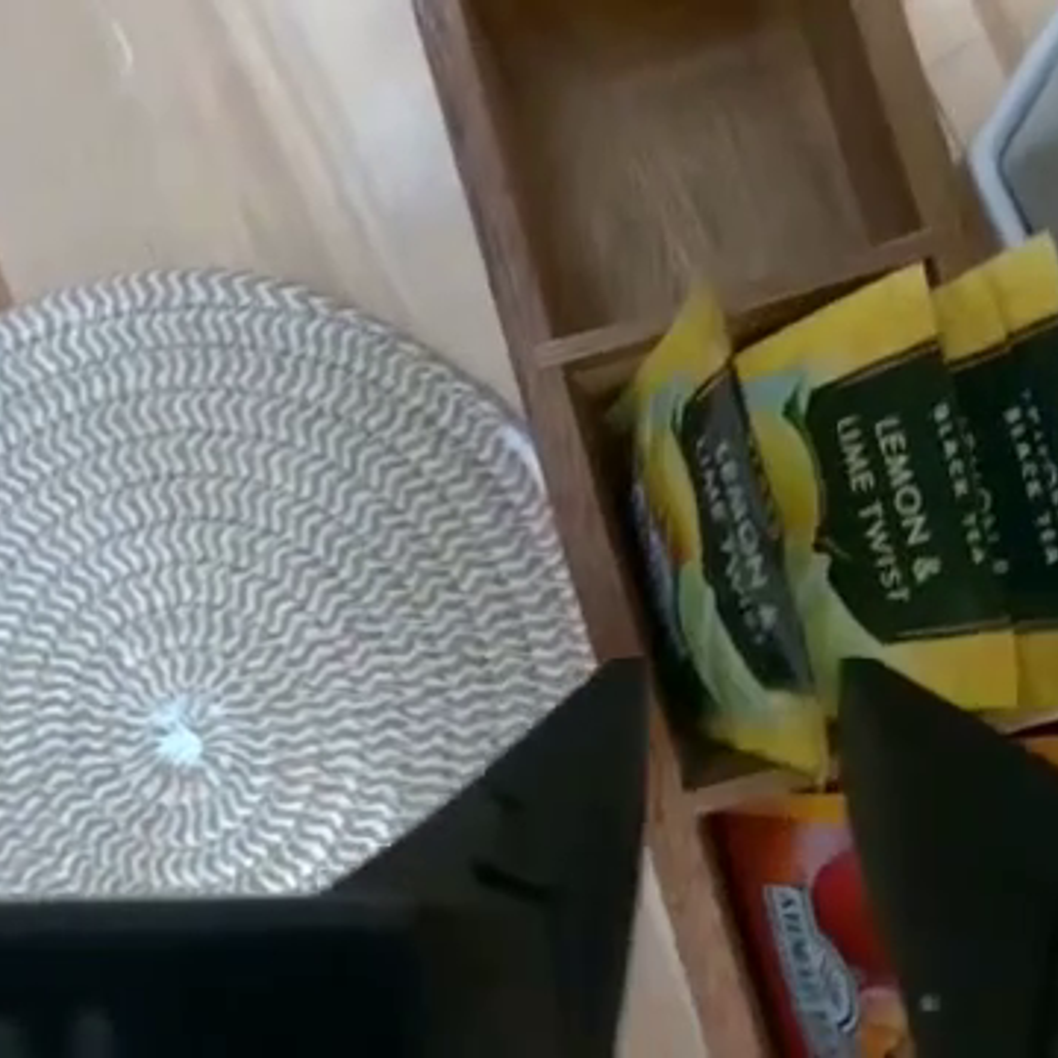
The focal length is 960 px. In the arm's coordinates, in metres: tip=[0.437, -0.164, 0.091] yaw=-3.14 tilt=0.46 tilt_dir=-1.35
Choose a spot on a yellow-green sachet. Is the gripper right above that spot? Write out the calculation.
Yellow-green sachet: at (697, 498)
Where the gripper would land: (766, 679)
Error right in the picture: about -0.010 m
Error up in the picture: about 0.027 m
Picture right, in the arm's axes = (cos(yaw), sin(yaw)) = (cos(-3.14), sin(-3.14)) = (-1.000, -0.002)
Picture up, in the arm's axes = (-sin(yaw), cos(yaw)) = (0.002, -1.000)
Move = error right * picture right + error up * picture up = -0.010 * (-1.000, -0.002) + 0.027 * (0.002, -1.000) = (0.010, -0.027) m
Target = tip + move = (0.437, -0.164) + (0.010, -0.027) = (0.447, -0.191) m
Distance to move = sqrt(0.010^2 + (-0.027)^2) = 0.029 m
Lined up (within 0.02 m)? 0.029 >= 0.02, so no
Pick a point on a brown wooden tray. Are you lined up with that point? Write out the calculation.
Brown wooden tray: at (697, 136)
Where the gripper would land: (766, 679)
Error right in the picture: about -0.014 m
Error up in the picture: about 0.106 m
Picture right, in the arm's axes = (cos(yaw), sin(yaw)) = (cos(-3.14), sin(-3.14)) = (-1.000, -0.002)
Picture up, in the arm's axes = (-sin(yaw), cos(yaw)) = (0.002, -1.000)
Move = error right * picture right + error up * picture up = -0.014 * (-1.000, -0.002) + 0.106 * (0.002, -1.000) = (0.014, -0.106) m
Target = tip + move = (0.437, -0.164) + (0.014, -0.106) = (0.451, -0.270) m
Distance to move = sqrt(0.014^2 + (-0.106)^2) = 0.107 m
Lined up (within 0.02 m)? 0.107 >= 0.02, so no
